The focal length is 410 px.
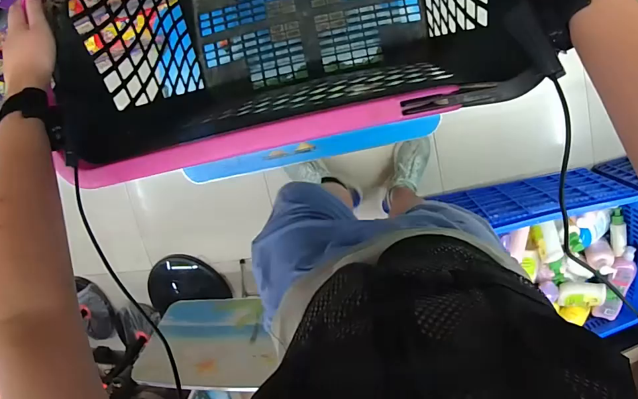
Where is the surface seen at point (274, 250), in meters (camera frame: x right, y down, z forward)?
(-0.077, 0.086, 0.688)

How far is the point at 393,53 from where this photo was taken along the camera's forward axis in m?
0.727

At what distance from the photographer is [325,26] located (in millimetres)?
730

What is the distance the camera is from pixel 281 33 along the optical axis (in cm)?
74.1

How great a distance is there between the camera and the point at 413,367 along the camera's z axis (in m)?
0.239

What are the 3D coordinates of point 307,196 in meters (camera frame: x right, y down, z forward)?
(-0.022, -0.006, 0.739)

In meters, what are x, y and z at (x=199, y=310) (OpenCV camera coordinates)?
(-0.360, 0.329, 1.142)

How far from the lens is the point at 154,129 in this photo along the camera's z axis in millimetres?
573

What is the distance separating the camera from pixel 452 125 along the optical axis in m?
1.282

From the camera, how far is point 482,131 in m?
1.296

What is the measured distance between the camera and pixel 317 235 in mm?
671

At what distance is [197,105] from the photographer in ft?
2.291
